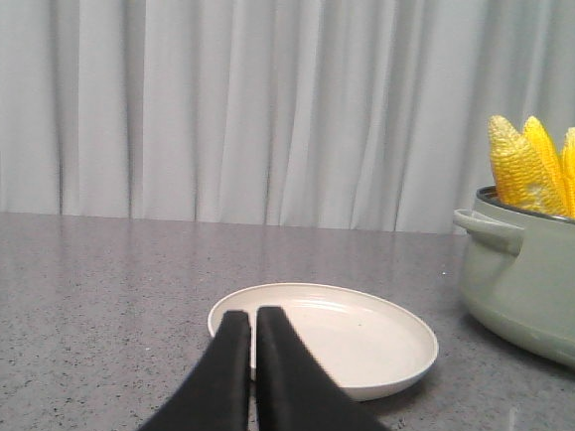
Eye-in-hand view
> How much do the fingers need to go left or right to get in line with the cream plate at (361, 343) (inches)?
right: 4.0
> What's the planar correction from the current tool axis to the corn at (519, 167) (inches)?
right: 9.7 and down: 2.0
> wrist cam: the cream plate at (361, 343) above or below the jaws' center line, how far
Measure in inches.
down: 7.7
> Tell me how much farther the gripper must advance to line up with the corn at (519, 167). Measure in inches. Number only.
12.8
